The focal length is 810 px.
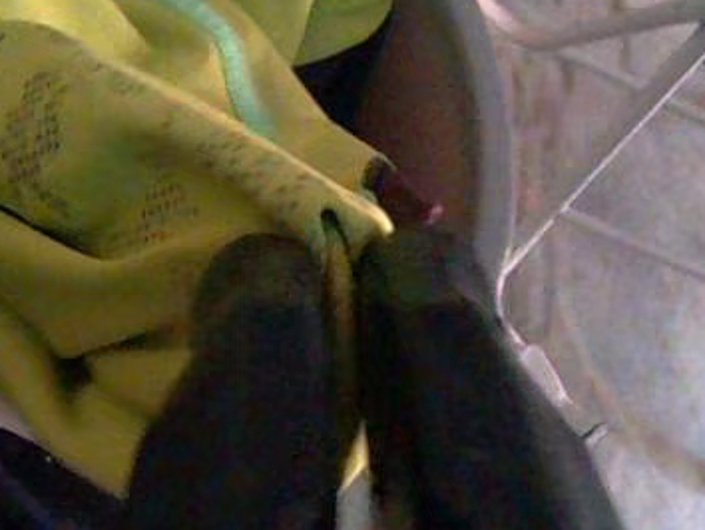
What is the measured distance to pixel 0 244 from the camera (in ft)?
0.439

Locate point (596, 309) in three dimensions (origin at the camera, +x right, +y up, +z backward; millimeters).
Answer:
(309, -57, -1056)

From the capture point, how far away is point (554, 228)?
1.058 m

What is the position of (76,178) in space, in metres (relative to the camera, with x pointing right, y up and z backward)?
(-0.044, 0.014, -0.124)

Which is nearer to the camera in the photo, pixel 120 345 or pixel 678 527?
pixel 120 345

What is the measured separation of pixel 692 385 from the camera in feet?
3.578

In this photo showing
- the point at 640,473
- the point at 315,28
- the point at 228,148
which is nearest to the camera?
the point at 228,148

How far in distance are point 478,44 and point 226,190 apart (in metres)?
0.200

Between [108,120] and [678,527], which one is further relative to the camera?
[678,527]

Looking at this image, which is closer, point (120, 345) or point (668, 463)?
point (120, 345)

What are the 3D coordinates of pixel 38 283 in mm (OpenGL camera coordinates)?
(-52, -3, -130)

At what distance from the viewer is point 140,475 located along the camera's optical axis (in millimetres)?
62

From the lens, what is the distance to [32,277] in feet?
0.427

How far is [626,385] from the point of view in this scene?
1.045 m

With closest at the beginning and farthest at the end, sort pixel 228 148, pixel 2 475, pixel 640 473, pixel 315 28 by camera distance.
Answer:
pixel 228 148 < pixel 2 475 < pixel 315 28 < pixel 640 473

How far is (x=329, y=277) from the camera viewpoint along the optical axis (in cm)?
8.9

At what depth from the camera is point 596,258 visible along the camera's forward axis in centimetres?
107.8

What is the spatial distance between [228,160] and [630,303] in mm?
1055

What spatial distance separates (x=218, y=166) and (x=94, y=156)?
31 mm

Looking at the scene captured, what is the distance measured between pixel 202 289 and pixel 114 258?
0.046 m

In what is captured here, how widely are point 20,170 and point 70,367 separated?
3.5cm

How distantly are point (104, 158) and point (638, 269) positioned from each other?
3.512 ft

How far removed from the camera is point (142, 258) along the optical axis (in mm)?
114
